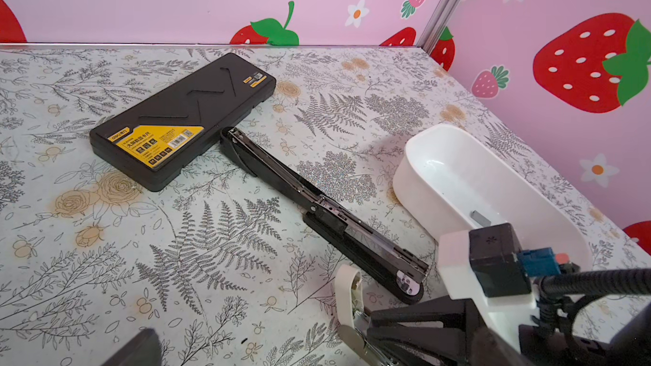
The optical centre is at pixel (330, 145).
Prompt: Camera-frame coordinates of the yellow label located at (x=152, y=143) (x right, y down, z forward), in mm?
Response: [-179, -19, 344]

